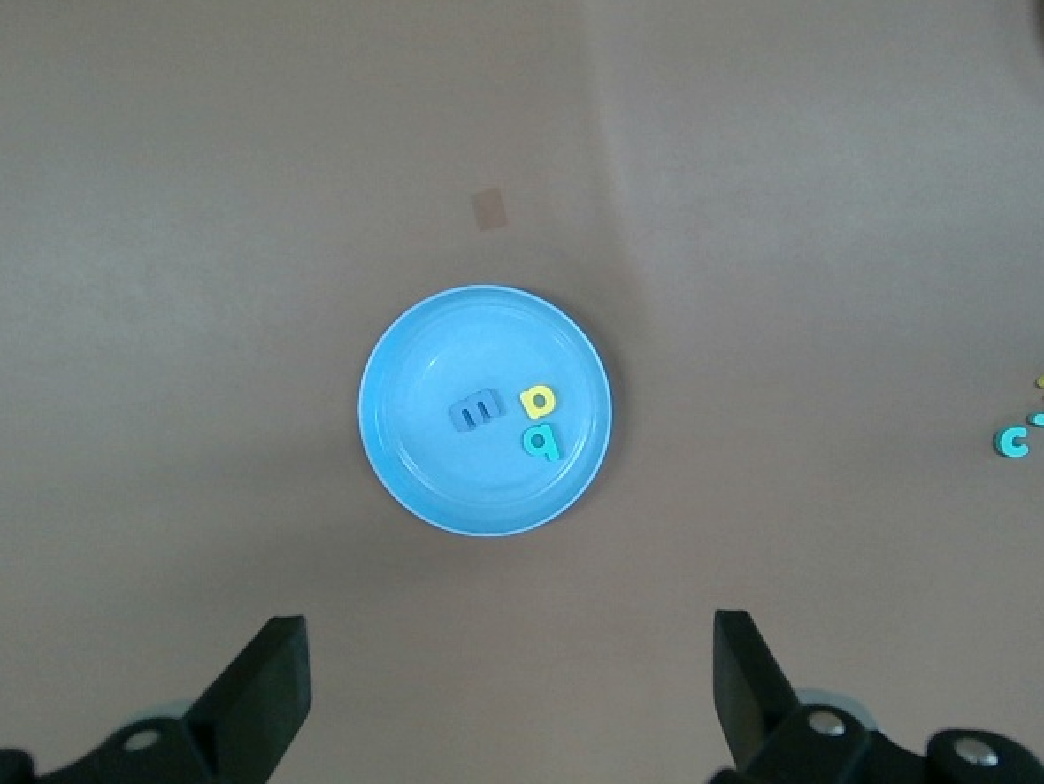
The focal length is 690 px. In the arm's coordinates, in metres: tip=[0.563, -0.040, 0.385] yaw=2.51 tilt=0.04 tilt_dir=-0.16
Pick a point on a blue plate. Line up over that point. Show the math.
Blue plate: at (487, 390)
Spot straight below the gripper: (563, 392)
Offset right in the image: about -0.061 m
Offset up in the image: about 0.004 m
Image right, in the arm's axes = (cos(yaw), sin(yaw)) = (cos(2.51), sin(2.51)) = (-0.807, 0.590)
Image up, in the arm's axes = (-sin(yaw), cos(yaw)) = (-0.590, -0.807)
Move = offset right * image right + offset up * image up = -0.061 * (-0.807, 0.590) + 0.004 * (-0.590, -0.807) = (0.047, -0.039) m
Target = tip + move = (0.563, -0.040) + (0.047, -0.039) = (0.610, -0.079) m
Length of the move = sqrt(0.047^2 + (-0.039)^2) = 0.061 m
Lined up to begin with (within 0.02 m)? 0.061 >= 0.02, so no
